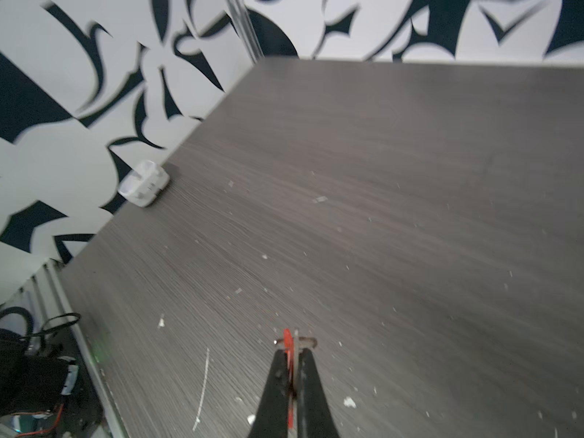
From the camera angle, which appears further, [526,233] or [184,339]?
[184,339]

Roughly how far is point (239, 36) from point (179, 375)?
2.583 feet

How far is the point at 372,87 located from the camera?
48.0cm

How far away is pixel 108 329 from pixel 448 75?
2.268 ft

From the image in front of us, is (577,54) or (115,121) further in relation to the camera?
(115,121)

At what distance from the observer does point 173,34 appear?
1.936 ft

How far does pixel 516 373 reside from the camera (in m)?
0.210

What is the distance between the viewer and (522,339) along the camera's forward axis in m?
0.220

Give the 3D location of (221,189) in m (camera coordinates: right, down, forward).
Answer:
(-0.137, -0.053, 0.472)

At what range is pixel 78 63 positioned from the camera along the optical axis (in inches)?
19.21

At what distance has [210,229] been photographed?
426 millimetres

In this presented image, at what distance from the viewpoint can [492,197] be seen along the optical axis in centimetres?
29.3

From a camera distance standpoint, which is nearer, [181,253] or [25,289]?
[181,253]

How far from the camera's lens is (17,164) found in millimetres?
470

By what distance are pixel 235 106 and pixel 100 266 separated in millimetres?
445

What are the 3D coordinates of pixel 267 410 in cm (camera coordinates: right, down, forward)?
(-0.6, 4.7, 6.3)

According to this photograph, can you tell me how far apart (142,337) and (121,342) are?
3.8 cm
